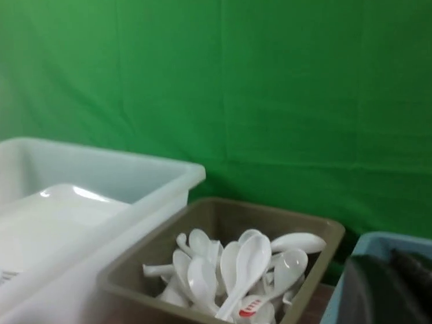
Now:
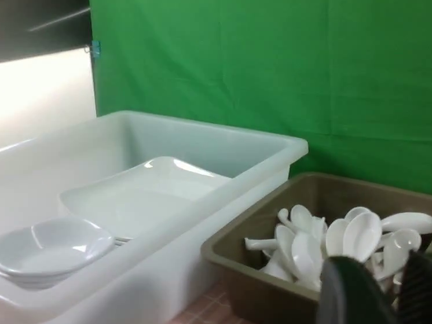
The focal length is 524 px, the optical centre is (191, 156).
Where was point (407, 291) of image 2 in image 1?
on the gripper
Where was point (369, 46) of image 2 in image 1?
[258, 77]
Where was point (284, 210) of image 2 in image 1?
[182, 235]
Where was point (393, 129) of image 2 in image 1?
[282, 155]
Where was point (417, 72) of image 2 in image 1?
[302, 101]
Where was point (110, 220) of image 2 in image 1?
[2, 252]
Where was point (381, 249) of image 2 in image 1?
[272, 269]
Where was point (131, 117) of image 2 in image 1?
[29, 144]
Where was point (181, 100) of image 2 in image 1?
[81, 127]
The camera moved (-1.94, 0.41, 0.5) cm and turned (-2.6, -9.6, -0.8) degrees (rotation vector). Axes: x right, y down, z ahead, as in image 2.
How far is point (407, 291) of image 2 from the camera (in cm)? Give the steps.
Match in image 1: it moves with the camera, so can't triangulate
Depth by eye ≈ 10.9 cm
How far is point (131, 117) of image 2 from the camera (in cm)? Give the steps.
Match in image 1: (29, 144)
Lens distortion: small
With the camera's turn undone = (29, 144) rotated by (2.6, 9.6, 0.8) degrees = (121, 119)
Parallax in x = 121 - 131 = -10 px
Pixels from centre = 121 - 191 = -70 px
Depth = (focal length × move right - pixels from centre × move ahead) / parallax = (524 × (-1.94) - (-70) × 0.5) / (-10) = (-1016.56 - (-35)) / (-10) = -981.56 / (-10) = 98.2 cm
